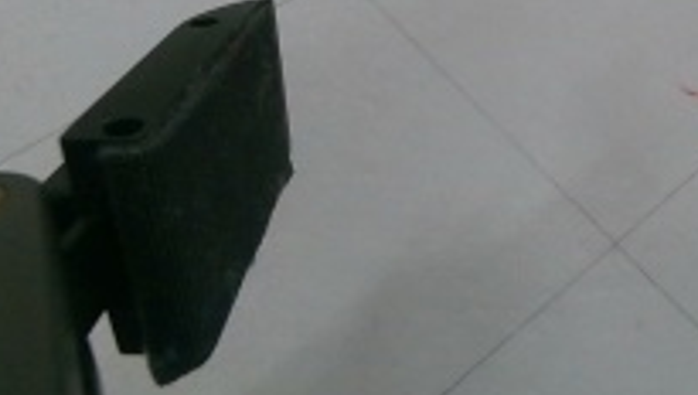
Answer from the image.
### How far would I have to move to get from point column 413, row 229 to point column 345, row 372 in a straight line (cm)? Number only.
2.9

### How far would I have to move to get from point column 590, row 158 to point column 291, row 52 in a straight line (cm)? Number only.
6.9

### How far would I have to move to get from point column 76, row 76 to point column 675, row 80 in a straight line (cm)? Number only.
12.9

### Which is closest to the camera between point column 291, row 52 and point column 345, row 372?
point column 345, row 372

### how far away is point column 413, row 229 from the camera in this shot
I need it in cm. Number only.
14.3

### Next: depth of point column 76, row 76 minus depth of point column 590, row 158. I need it in cm. Number only.
2.4

### In this photo, does point column 675, row 80 lie less than 30 cm from the point the shot was taken from?
yep

### How far is point column 325, row 62 from me, looking through this camera (cm)? Number only.
16.3

